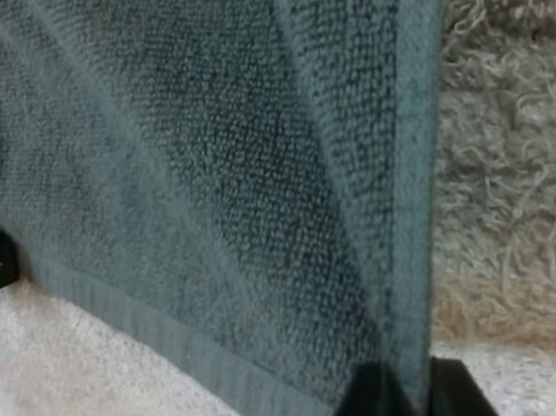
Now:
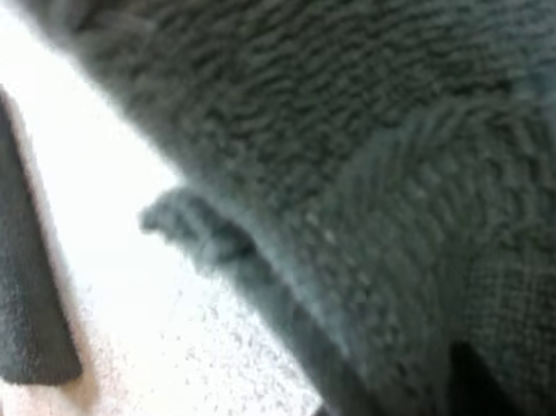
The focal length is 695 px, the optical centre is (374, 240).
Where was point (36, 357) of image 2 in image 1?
out of view
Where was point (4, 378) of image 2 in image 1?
out of view
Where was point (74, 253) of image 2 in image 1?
out of view
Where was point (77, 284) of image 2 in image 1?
out of view
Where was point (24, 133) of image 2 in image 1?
out of view
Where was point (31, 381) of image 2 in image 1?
out of view
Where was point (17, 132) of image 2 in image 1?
out of view
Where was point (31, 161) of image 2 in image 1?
out of view
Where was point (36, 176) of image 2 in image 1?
out of view
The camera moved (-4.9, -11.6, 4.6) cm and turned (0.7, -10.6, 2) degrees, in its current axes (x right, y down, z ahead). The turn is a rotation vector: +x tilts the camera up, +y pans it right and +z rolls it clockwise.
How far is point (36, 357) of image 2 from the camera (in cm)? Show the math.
In image 1: out of view, so can't triangulate
Depth ~ 33.1 cm
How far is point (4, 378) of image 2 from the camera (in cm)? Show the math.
In image 1: out of view, so can't triangulate
Depth ~ 34.6 cm
